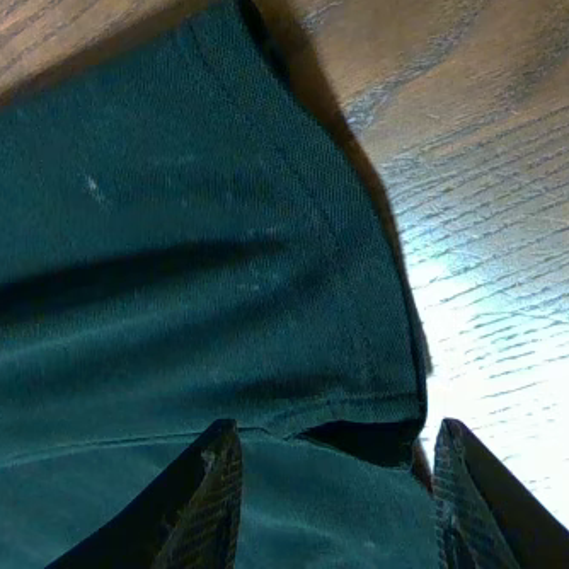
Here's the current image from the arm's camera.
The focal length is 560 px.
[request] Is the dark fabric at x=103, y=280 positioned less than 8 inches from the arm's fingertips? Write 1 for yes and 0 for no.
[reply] 1
